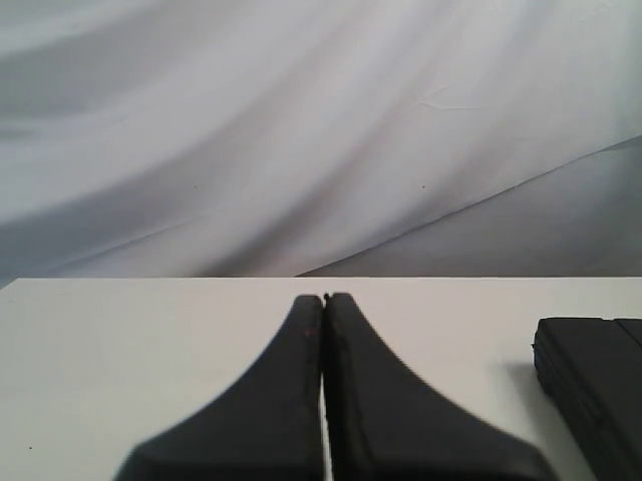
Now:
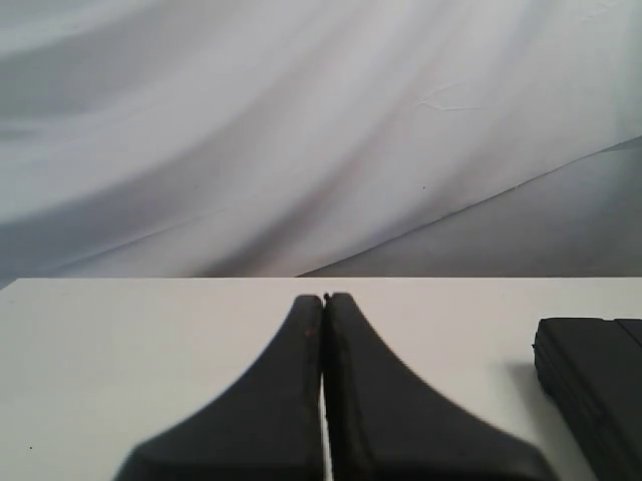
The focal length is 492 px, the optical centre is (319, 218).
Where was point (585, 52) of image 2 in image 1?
[585, 51]
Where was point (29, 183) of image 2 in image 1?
[28, 183]
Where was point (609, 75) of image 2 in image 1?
[609, 74]
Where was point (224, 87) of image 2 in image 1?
[223, 87]
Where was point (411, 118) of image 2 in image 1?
[411, 118]
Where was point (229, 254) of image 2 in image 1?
[228, 253]
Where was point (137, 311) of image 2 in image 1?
[137, 311]
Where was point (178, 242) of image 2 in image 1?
[177, 241]
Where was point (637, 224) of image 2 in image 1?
[637, 224]
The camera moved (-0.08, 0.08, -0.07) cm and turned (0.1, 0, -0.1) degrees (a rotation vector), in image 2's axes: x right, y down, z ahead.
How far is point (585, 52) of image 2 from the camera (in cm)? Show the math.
Match in image 1: (585, 51)
Lens distortion: small
Corrected for the turn = (585, 51) rotated by (-0.1, 0, 0.1) degrees = (585, 52)
Shift in x = 585 - 585 = 0 px, too small to triangulate
Depth ~ 89.0 cm
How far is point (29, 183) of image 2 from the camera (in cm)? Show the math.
Match in image 1: (28, 183)
Lens distortion: small
Corrected for the turn = (28, 183) rotated by (-0.1, 0, 0.1) degrees = (28, 183)
Shift in x = 28 - 29 = -1 px, too small to triangulate
Depth ~ 90.5 cm
